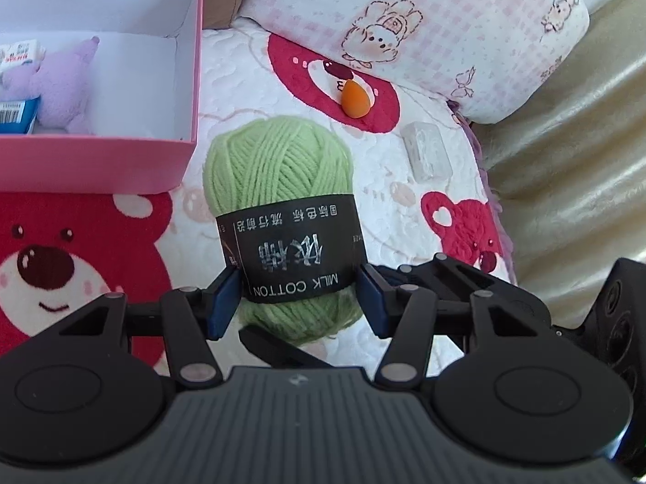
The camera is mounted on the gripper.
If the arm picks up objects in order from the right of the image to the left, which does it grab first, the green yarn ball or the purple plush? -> The green yarn ball
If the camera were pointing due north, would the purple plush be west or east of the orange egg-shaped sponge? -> West
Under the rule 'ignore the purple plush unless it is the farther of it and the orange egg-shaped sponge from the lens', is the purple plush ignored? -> Yes
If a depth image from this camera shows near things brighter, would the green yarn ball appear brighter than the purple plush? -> Yes
